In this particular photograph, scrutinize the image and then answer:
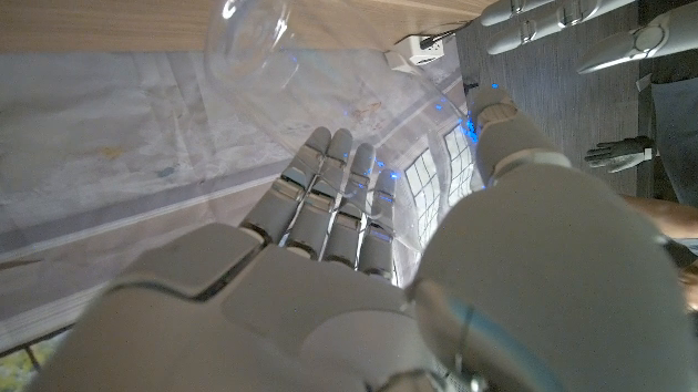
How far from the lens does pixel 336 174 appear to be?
0.434 feet

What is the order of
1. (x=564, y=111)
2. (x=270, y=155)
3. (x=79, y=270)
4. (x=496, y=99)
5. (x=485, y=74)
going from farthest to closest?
(x=485, y=74), (x=564, y=111), (x=270, y=155), (x=79, y=270), (x=496, y=99)

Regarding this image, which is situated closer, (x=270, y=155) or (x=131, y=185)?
(x=131, y=185)

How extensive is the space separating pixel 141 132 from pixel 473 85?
6.555ft

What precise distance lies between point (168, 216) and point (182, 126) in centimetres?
12.4

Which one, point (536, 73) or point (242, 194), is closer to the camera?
point (242, 194)

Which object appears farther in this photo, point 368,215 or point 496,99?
point 368,215

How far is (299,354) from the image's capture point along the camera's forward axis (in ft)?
0.17

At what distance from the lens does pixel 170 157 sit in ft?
1.19

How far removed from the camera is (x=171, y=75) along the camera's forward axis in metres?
0.37

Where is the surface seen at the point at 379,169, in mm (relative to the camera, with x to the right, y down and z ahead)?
(17, -14, 139)

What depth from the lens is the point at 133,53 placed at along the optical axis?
1.146 ft

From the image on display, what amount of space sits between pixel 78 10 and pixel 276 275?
36.1 cm

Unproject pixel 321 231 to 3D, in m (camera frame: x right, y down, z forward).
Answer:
(-0.013, 0.016, 0.115)

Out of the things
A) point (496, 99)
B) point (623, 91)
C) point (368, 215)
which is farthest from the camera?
point (623, 91)

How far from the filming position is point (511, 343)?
41 mm

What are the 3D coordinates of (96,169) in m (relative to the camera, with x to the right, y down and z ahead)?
(-0.320, -0.030, 0.321)

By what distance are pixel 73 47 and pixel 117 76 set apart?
4.3cm

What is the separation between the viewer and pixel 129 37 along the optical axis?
313 mm

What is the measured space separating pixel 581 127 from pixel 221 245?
2.02m

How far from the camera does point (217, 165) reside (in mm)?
396

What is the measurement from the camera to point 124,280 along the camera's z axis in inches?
2.21

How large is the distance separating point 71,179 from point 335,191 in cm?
37.7
